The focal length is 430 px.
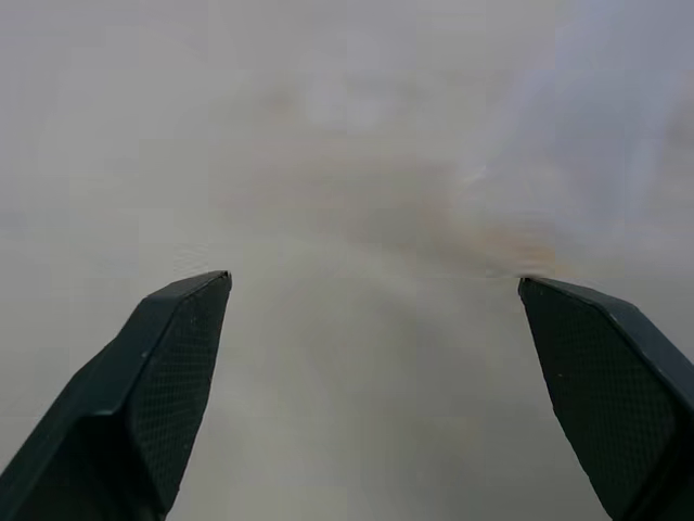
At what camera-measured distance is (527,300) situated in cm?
9.8

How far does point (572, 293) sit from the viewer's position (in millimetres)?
81

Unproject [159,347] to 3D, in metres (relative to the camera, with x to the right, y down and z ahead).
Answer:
(-0.028, 0.013, 0.063)

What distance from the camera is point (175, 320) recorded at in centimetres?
6.8

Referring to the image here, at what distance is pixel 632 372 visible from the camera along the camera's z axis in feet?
0.207

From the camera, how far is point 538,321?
93 millimetres

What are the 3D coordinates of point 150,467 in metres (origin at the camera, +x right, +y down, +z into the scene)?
(-0.028, 0.029, 0.060)

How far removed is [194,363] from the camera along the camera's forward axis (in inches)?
2.98

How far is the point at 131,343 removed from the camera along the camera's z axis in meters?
0.063

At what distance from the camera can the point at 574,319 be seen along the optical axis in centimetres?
7.8

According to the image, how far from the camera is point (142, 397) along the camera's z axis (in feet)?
0.191

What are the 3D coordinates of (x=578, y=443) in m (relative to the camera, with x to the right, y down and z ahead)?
(0.042, 0.033, 0.076)
